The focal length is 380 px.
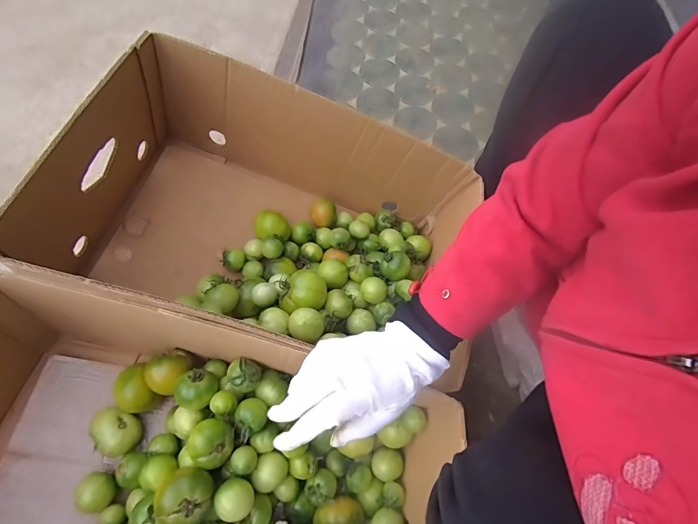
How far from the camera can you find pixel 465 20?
1100 millimetres

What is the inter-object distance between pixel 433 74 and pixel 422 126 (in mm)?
207

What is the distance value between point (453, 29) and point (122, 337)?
1.12 m

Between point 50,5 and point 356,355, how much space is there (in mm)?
1353

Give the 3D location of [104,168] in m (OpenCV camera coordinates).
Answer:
(-0.316, -0.121, 0.494)

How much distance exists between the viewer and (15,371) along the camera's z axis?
471 mm

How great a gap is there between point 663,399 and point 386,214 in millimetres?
537

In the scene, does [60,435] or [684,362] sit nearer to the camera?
[684,362]

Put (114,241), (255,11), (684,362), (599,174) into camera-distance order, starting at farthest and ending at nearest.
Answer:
(255,11), (114,241), (599,174), (684,362)

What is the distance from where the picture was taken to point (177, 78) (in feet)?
1.79

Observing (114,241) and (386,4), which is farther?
(386,4)

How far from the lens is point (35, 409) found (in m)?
0.48

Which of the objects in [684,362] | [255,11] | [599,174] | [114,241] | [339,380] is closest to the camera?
[684,362]

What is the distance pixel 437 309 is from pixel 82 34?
4.043 ft

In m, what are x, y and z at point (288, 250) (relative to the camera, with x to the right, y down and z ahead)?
(-0.101, -0.019, 0.641)

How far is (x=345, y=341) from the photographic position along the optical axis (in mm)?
391

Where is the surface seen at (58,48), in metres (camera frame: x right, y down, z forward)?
(-0.760, -0.558, 0.999)

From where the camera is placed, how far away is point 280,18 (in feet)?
3.82

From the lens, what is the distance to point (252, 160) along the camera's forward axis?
68.3 centimetres

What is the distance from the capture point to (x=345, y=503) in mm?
489

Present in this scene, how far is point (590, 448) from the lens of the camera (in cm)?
21.0

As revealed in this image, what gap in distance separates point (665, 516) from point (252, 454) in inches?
15.80

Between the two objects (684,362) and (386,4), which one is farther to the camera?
(386,4)
